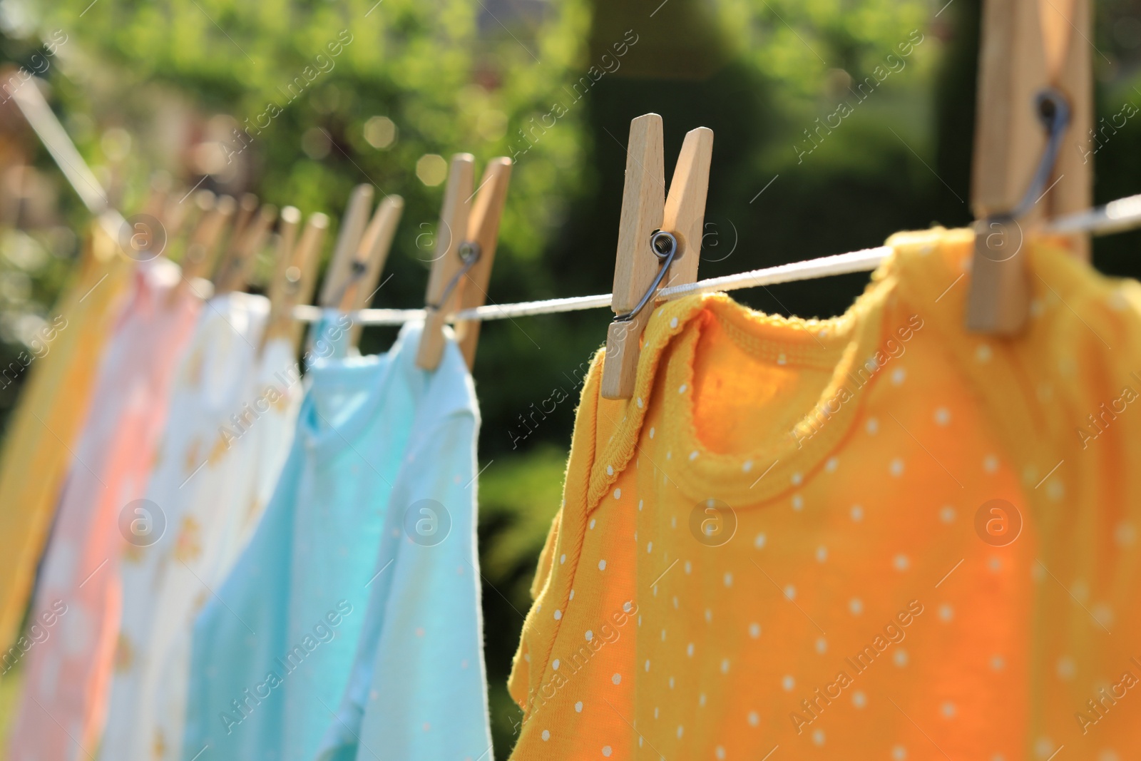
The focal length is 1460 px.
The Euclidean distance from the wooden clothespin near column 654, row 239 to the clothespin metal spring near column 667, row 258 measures 0.6 centimeters.
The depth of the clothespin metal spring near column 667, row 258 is 36.6 centimeters.
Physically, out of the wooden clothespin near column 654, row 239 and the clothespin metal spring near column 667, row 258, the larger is the wooden clothespin.
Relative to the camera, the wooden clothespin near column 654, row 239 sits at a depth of 36.8 centimeters.
